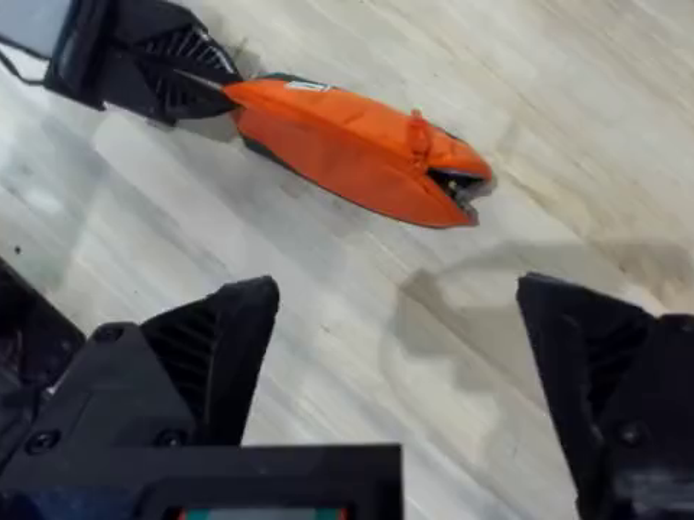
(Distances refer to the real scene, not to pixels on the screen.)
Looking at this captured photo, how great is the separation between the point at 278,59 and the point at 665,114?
1.145 ft

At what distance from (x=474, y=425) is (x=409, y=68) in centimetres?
32.8

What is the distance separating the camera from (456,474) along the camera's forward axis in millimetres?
474

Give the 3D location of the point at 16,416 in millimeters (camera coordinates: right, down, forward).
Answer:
(-333, 159, 570)

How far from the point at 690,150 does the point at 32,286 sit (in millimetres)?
635

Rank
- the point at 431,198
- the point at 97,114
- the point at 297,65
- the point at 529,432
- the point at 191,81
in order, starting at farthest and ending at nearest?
the point at 97,114 → the point at 297,65 → the point at 529,432 → the point at 191,81 → the point at 431,198

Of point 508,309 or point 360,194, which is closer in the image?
point 360,194

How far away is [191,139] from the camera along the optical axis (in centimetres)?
52.5

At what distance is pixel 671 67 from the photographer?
1.386 feet

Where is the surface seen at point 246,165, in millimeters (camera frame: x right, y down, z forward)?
(-95, -90, 513)

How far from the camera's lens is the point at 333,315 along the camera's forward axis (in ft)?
1.632

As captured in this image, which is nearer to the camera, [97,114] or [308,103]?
[308,103]

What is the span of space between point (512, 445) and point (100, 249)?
1.436 ft

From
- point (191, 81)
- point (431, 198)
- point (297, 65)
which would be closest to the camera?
point (431, 198)

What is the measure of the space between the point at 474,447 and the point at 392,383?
9.3cm

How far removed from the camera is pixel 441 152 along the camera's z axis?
1.278 feet

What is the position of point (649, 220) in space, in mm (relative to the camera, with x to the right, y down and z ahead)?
(258, -34, 430)

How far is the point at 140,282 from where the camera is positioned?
1.773 ft

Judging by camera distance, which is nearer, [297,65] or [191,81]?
[191,81]

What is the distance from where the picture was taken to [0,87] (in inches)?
22.48

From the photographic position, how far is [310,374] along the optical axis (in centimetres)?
50.4

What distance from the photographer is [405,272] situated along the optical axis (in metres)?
0.481

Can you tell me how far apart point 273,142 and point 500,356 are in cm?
27.1
